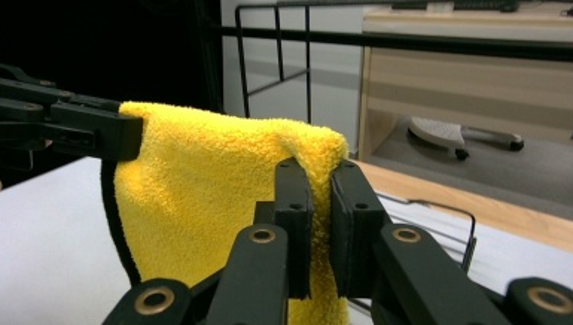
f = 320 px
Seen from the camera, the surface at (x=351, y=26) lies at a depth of 140.6 cm.
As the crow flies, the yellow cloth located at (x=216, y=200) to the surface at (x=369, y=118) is 156.8 cm.
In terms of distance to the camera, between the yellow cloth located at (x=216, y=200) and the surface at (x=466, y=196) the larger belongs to the surface at (x=466, y=196).
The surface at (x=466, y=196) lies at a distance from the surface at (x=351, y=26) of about 111.7 cm.
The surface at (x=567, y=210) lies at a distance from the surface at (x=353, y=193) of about 170.2 cm.
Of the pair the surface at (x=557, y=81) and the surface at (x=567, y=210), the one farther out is the surface at (x=567, y=210).
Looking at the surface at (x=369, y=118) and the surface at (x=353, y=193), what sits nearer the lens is the surface at (x=353, y=193).
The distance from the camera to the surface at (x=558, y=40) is 102.8 cm.
